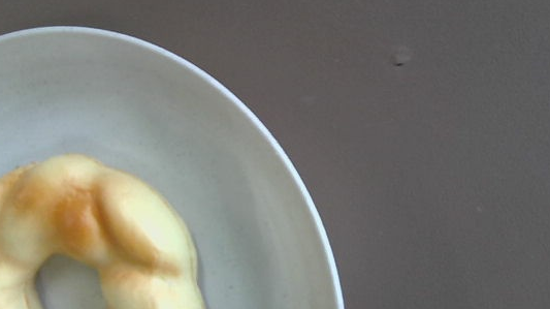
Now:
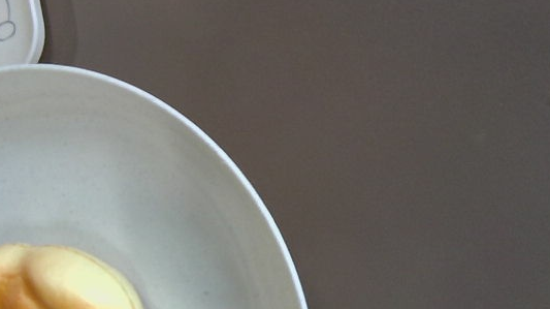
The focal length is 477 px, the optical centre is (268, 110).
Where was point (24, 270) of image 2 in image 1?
moved
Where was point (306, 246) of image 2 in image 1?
hidden
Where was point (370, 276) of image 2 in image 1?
hidden
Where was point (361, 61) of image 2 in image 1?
out of view
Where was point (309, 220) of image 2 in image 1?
hidden
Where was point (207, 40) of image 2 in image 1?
out of view
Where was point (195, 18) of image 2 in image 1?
out of view
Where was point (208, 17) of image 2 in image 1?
out of view
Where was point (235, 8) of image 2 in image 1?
out of view
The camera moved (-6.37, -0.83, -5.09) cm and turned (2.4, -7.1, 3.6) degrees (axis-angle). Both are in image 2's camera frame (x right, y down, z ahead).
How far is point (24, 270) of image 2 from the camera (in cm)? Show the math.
Match in image 1: it moved, so can't triangulate
Depth by eye ~ 17.6 cm
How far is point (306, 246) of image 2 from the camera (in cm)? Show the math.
Match in image 1: hidden, so can't triangulate
Depth by eye ~ 23.9 cm
